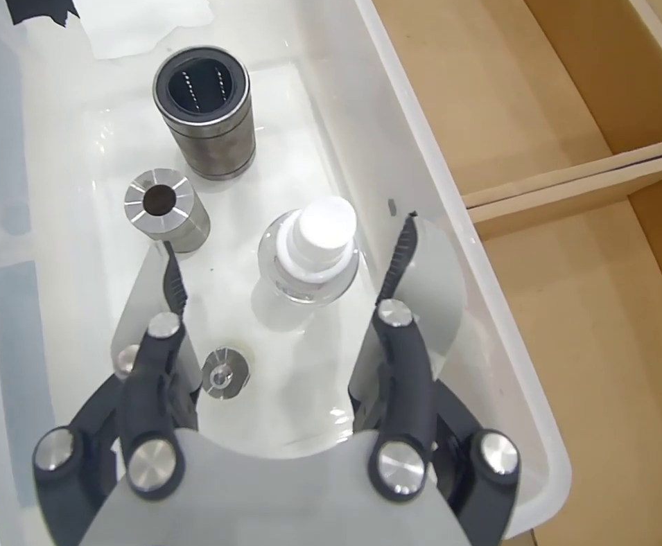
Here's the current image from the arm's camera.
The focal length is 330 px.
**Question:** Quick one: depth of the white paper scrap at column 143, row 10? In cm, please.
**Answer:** approximately 16.3 cm

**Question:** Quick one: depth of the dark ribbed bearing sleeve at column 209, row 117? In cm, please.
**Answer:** approximately 15.5 cm

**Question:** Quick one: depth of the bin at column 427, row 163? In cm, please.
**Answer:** approximately 14.0 cm

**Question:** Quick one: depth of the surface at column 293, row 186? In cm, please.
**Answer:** approximately 22.8 cm

